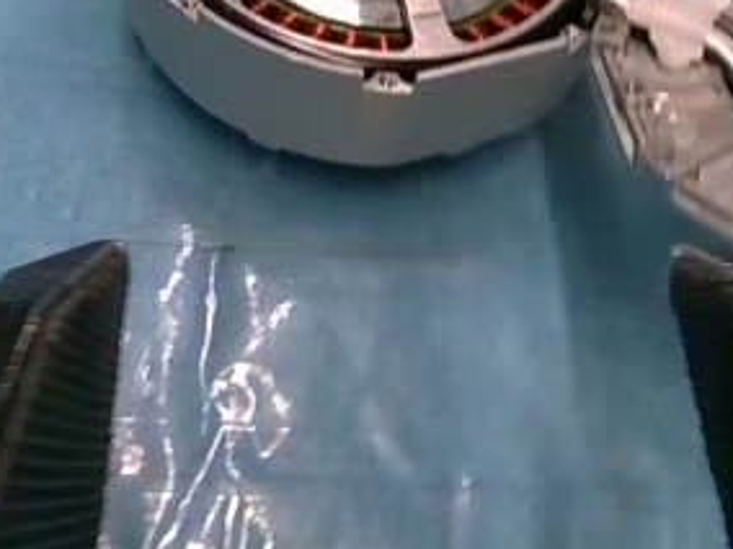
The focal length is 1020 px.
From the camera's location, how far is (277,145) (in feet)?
0.579

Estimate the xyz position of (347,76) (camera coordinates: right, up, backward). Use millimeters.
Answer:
(-3, 31, -159)

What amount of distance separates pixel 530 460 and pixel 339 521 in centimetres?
3.2

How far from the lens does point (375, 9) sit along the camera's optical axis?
0.169 metres

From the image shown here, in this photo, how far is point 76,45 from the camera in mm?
194

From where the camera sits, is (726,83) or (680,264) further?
(726,83)

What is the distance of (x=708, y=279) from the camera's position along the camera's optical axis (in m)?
0.098

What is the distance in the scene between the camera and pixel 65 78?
18.9cm

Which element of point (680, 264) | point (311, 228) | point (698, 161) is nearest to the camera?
point (680, 264)

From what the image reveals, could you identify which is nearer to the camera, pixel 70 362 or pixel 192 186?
pixel 70 362

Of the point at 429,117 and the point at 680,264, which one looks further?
the point at 429,117

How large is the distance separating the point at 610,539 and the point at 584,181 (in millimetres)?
67

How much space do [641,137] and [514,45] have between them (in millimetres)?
29

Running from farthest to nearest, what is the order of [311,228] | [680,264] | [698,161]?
[311,228] → [698,161] → [680,264]

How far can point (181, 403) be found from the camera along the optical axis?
0.160 m

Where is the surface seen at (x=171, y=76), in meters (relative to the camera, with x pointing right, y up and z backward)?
(-0.035, 0.036, -0.181)

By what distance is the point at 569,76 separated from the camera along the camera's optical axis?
180 millimetres

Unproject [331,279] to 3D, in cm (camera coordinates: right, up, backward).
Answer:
(-0.6, -0.1, -17.6)

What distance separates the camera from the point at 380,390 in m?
0.167

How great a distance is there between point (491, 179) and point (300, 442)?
6.4 centimetres

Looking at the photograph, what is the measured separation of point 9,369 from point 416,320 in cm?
10.7

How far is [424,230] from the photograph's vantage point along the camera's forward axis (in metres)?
0.184

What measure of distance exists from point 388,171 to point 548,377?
4.7cm
